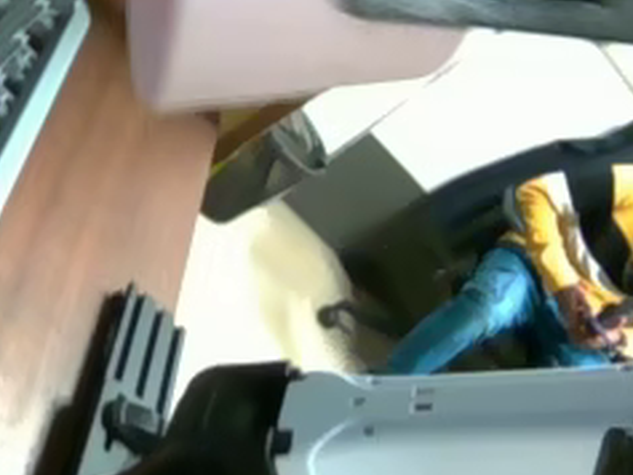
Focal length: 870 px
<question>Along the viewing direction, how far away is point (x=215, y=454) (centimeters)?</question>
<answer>41.5 centimeters</answer>
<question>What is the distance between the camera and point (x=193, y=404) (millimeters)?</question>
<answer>438 millimeters</answer>
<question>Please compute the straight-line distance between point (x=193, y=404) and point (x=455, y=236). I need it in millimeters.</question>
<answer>2410 millimeters</answer>
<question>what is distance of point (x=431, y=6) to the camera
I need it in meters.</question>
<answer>0.208 meters</answer>
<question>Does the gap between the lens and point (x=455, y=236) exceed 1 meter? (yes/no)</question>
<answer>Yes</answer>
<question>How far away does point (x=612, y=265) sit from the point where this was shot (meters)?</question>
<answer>2.639 meters</answer>
